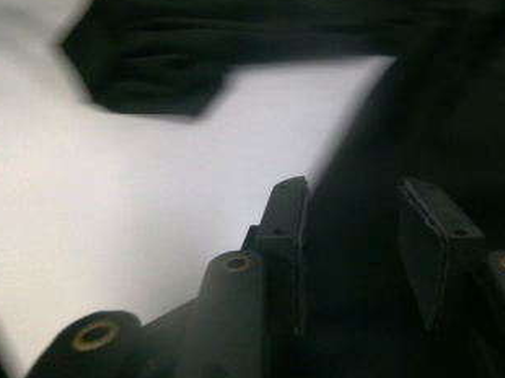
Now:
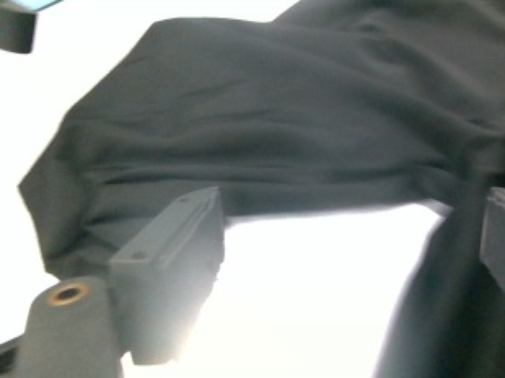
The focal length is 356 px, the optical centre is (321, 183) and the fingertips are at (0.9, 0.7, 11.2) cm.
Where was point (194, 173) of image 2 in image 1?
[206, 24]
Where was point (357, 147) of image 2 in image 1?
[342, 8]
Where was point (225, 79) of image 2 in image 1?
out of view
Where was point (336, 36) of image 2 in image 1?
out of view
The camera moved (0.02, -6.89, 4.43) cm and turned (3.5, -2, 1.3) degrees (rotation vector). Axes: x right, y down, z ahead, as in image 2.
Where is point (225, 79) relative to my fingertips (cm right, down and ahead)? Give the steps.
In image 1: out of view, so can't triangulate
Depth by eye ≈ 20.1 cm
Right of the camera = (x − centre x) × depth / focal length = (225 − 321) × 20.1 / 356 = -5.4 cm
Down from the camera = (y − centre y) × depth / focal length = (79 − 183) × 20.1 / 356 = -5.9 cm
Offset = (right, down, depth) − fingertips = (-5.4, -5.9, 20.1) − (0.9, 0.7, 11.2) = (-6.3, -6.6, 8.9) cm
Between the fingers? no
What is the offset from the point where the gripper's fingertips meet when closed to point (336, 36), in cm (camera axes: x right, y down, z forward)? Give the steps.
In image 1: out of view, so can't triangulate
Depth by eye ≈ 21.6 cm
Right of the camera = (x − centre x) × depth / focal length = (336 − 321) × 21.6 / 356 = 0.9 cm
Down from the camera = (y − centre y) × depth / focal length = (36 − 183) × 21.6 / 356 = -8.9 cm
Offset = (right, down, depth) − fingertips = (0.9, -8.9, 21.6) − (0.9, 0.7, 11.2) = (0.0, -9.6, 10.4) cm
Between the fingers? no
